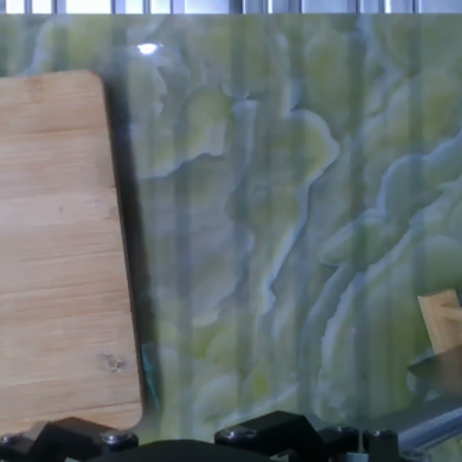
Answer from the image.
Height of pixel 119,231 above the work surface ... 1.5 centimeters
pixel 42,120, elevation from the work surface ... 1.6 centimeters
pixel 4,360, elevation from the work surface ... 1.5 centimeters
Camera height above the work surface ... 42.3 centimeters
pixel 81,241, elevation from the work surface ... 1.6 centimeters
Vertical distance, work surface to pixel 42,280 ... 1.6 centimeters
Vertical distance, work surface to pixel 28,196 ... 1.6 centimeters
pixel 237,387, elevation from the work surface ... 0.0 centimeters
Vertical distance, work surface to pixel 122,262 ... 1.5 centimeters
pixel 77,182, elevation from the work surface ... 1.6 centimeters
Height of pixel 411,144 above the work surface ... 0.0 centimeters
